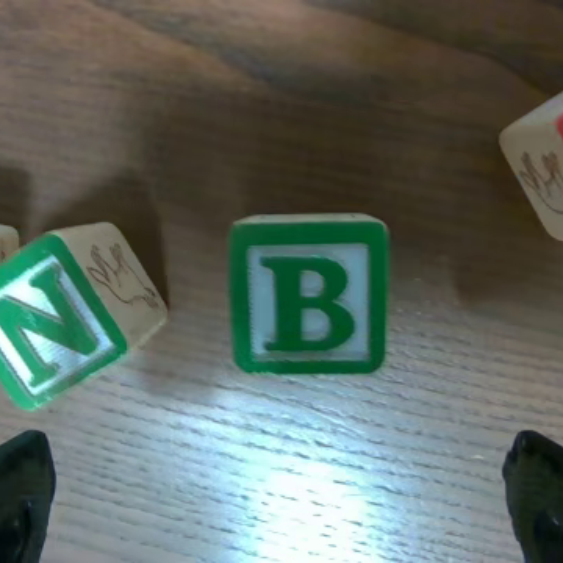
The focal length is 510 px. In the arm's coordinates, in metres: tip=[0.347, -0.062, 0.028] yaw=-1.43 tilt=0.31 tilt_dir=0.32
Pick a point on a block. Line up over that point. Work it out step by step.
Block: at (307, 258)
Where the gripper would land: (279, 388)
Gap right in the picture: about 0.006 m
Gap up in the picture: about 0.037 m
Picture right, in the arm's axes = (cos(yaw), sin(yaw)) = (cos(-1.43), sin(-1.43)) = (0.140, -0.990)
Picture up, in the arm's axes = (-sin(yaw), cos(yaw)) = (0.990, 0.140)
Move = gap right * picture right + gap up * picture up = 0.006 * (0.140, -0.990) + 0.037 * (0.990, 0.140) = (0.037, -0.001) m
Goal = tip + move = (0.347, -0.062) + (0.037, -0.001) = (0.384, -0.063) m
Length of the move = sqrt(0.037^2 + (-0.001)^2) = 0.037 m
Lined up before moving (within 0.02 m)? 0.037 >= 0.02, so no
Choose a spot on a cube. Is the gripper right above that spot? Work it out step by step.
Cube: at (57, 313)
Where the gripper would land: (279, 388)
Gap right in the picture: about -0.044 m
Gap up in the picture: about 0.025 m
Picture right, in the arm's axes = (cos(yaw), sin(yaw)) = (cos(-1.43), sin(-1.43)) = (0.140, -0.990)
Picture up, in the arm's axes = (-sin(yaw), cos(yaw)) = (0.990, 0.140)
Move = gap right * picture right + gap up * picture up = -0.044 * (0.140, -0.990) + 0.025 * (0.990, 0.140) = (0.019, 0.047) m
Goal = tip + move = (0.347, -0.062) + (0.019, 0.047) = (0.366, -0.015) m
Length of the move = sqrt(0.019^2 + 0.047^2) = 0.051 m
Lined up (within 0.02 m)? 0.051 >= 0.02, so no
